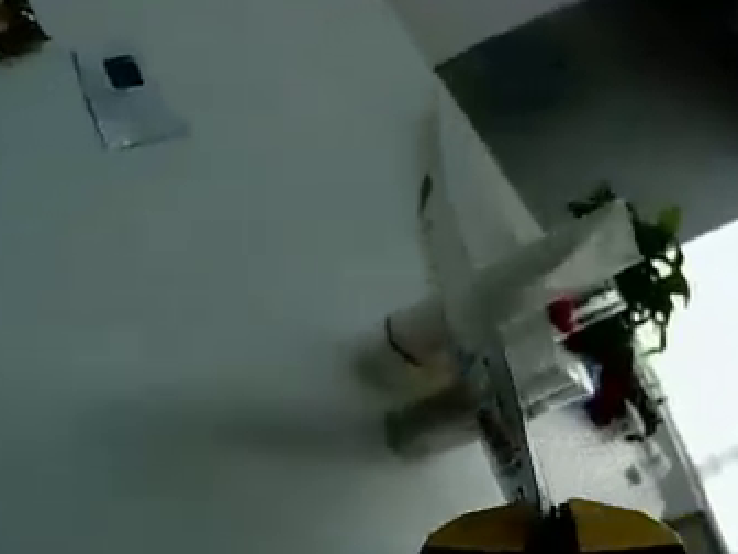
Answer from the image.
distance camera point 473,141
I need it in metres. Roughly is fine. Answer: 1.1 m
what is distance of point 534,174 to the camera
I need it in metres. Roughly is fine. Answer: 2.7 m
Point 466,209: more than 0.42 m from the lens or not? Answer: yes
